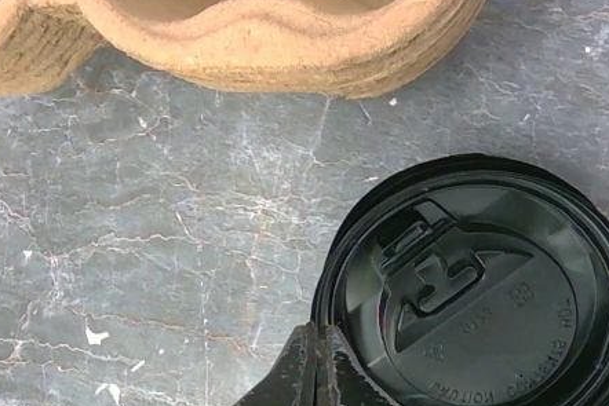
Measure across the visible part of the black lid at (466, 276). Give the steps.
True span ≈ 9.3 cm
Endpoints: (372, 191), (608, 405)
Span in the image = √((608 - 372)² + (405 - 191)²) = 319 px
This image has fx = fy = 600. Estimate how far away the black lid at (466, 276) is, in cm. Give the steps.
Distance = focal length × true span / span in the image = 600 × 9.3 / 319 = 17.5 cm
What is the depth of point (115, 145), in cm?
23.5
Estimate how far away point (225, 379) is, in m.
0.240
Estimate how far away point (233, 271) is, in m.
0.231
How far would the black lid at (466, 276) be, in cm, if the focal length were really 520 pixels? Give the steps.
Distance = focal length × true span / span in the image = 520 × 9.3 / 319 = 15.2 cm
